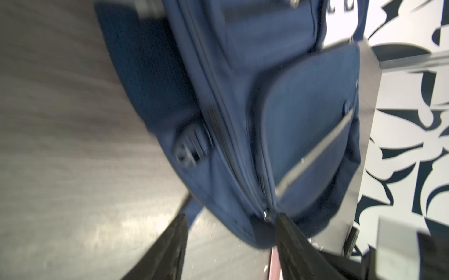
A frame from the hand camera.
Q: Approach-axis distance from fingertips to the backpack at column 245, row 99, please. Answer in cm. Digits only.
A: 5.4
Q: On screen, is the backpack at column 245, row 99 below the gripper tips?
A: no
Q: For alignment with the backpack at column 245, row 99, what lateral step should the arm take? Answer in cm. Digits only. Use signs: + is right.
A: +1.3
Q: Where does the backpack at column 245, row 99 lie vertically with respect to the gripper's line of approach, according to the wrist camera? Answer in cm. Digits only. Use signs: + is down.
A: -5.7
